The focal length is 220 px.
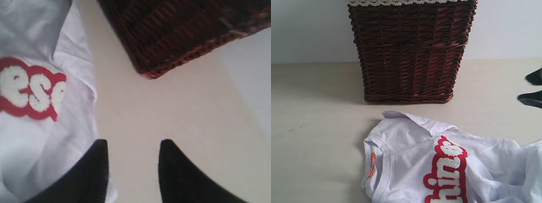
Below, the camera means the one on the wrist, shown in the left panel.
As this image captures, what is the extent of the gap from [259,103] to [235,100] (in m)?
0.050

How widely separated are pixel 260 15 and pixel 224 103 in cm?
29.8

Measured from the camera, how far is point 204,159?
0.430 meters

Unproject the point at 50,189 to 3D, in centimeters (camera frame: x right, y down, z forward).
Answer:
(-2.7, 2.8, 7.3)

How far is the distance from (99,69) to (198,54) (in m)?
0.162

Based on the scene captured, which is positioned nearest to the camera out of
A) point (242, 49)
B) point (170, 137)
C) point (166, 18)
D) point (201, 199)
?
point (201, 199)

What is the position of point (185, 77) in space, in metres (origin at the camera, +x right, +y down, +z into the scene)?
(0.108, -0.051, 0.479)

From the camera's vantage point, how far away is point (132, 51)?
1.341ft

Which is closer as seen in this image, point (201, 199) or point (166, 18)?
point (201, 199)

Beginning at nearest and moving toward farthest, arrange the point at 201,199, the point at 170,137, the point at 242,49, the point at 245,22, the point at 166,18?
1. the point at 201,199
2. the point at 245,22
3. the point at 166,18
4. the point at 170,137
5. the point at 242,49

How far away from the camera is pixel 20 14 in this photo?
1.034ft

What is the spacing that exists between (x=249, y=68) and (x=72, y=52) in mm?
393

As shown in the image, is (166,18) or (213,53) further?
(213,53)

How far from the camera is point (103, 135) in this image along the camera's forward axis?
0.344 m

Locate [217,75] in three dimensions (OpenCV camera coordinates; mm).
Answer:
(197, -61, 536)

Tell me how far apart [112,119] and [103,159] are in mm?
256

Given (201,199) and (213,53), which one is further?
(213,53)

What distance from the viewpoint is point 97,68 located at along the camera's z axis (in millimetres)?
371

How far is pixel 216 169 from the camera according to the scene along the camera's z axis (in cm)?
43.7

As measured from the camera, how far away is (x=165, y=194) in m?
0.107

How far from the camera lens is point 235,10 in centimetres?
25.3

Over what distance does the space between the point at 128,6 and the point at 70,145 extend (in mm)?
242

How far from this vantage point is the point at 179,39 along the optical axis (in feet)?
1.070
